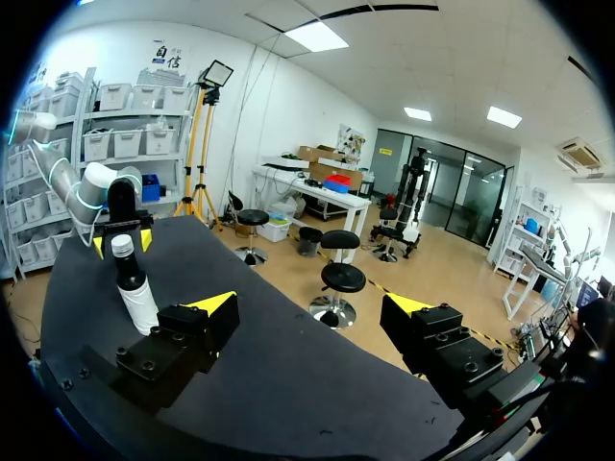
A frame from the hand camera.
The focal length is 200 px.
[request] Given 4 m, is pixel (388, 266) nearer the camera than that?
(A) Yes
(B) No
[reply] A
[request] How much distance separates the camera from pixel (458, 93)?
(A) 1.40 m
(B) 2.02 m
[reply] B
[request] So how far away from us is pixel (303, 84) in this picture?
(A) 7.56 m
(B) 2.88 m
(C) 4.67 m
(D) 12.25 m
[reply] B
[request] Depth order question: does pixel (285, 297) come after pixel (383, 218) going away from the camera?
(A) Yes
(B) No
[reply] B
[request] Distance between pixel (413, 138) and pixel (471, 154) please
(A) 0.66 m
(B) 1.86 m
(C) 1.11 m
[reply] B
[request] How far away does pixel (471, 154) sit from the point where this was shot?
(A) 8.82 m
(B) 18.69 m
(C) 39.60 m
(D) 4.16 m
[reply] D
